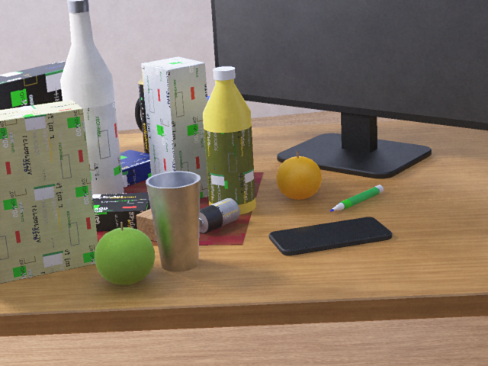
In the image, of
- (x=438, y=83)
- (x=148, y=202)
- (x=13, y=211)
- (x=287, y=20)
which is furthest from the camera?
(x=287, y=20)

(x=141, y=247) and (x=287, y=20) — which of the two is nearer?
(x=141, y=247)

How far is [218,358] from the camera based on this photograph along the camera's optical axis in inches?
93.83

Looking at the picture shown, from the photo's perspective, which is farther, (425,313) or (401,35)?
(401,35)

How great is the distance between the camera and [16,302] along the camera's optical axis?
1.106 metres

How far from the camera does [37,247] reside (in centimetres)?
116.5

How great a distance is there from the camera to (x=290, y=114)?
470.2 centimetres

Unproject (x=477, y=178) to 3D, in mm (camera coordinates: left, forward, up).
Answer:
(-357, 1442, 8)

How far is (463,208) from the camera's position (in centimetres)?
132.0

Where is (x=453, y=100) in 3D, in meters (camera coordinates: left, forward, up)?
(-0.317, 1.433, 0.125)

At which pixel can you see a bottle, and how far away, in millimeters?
(229, 143), 1309 millimeters

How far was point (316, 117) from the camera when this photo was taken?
4.617 meters

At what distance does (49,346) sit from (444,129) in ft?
4.227

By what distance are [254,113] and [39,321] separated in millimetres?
3641

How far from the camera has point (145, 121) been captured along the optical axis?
5.327ft

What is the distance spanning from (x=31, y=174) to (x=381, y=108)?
61.8 centimetres

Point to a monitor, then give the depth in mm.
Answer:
(360, 69), 1519 mm

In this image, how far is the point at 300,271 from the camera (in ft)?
3.761

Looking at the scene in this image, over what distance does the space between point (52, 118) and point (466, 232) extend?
54.9cm
